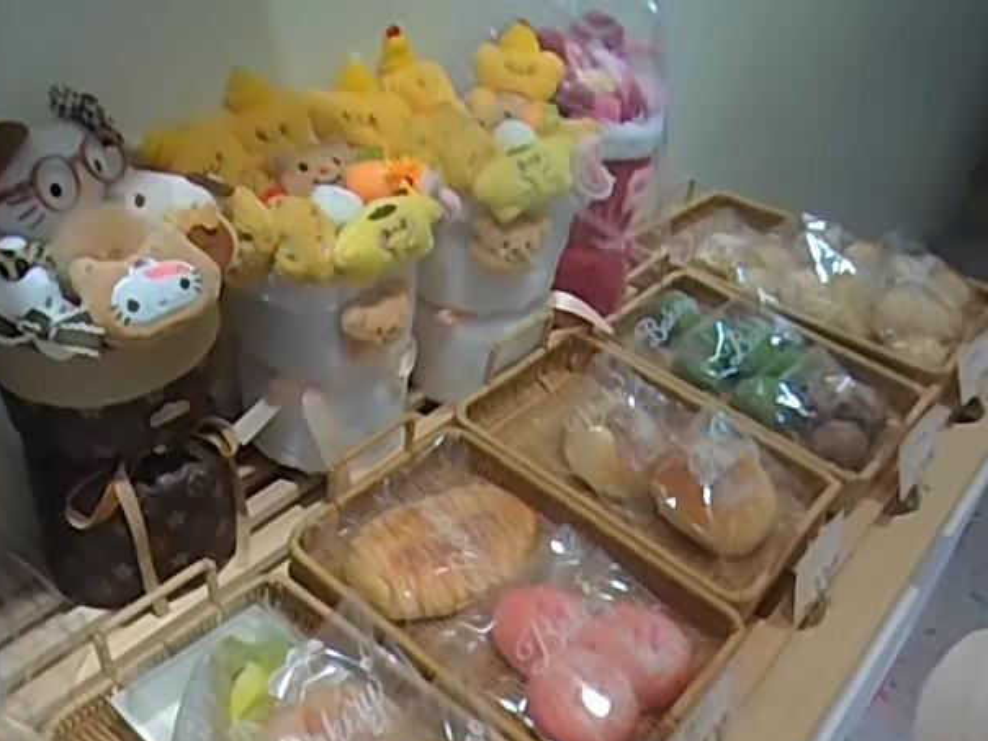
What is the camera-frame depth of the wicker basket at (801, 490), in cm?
83.2
